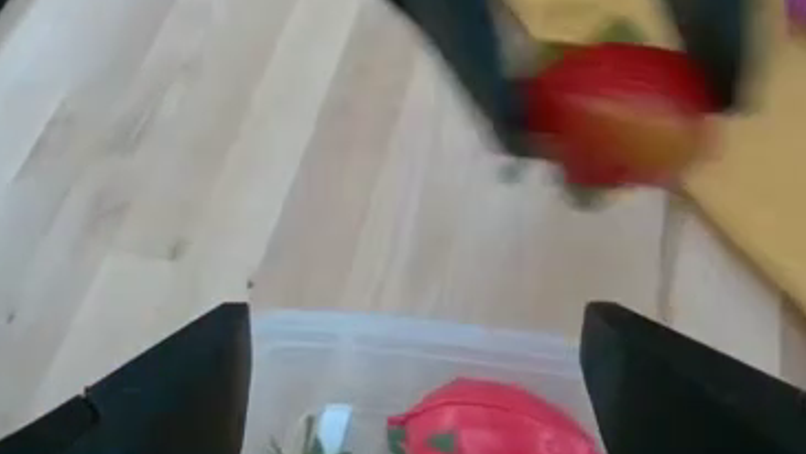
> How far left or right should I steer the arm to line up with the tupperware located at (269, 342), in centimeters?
left: 4.6
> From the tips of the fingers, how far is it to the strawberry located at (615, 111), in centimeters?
4.5
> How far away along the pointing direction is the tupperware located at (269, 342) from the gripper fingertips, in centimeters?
15.6
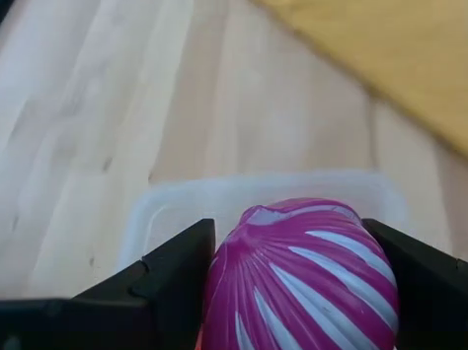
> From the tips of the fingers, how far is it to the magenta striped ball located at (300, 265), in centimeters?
3.3
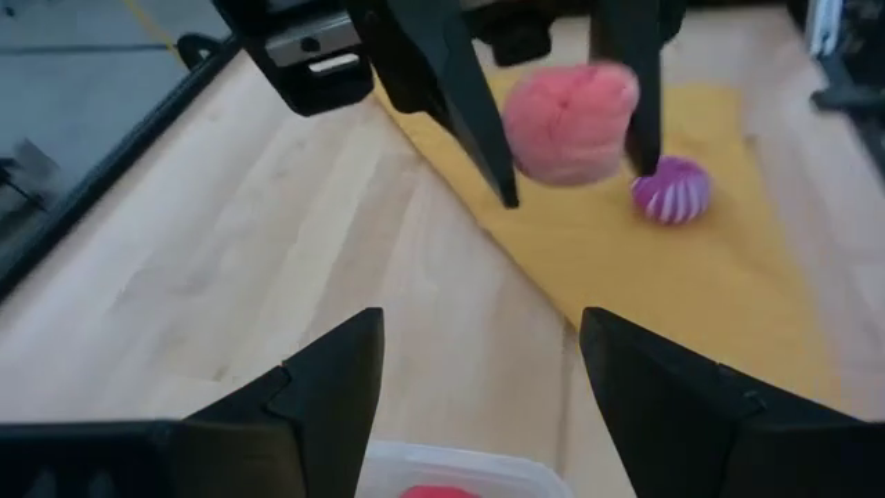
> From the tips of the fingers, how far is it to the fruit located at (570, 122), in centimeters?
5.2
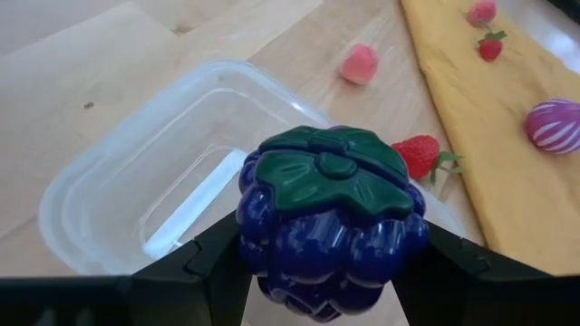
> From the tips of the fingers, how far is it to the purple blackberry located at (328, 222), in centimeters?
4.3
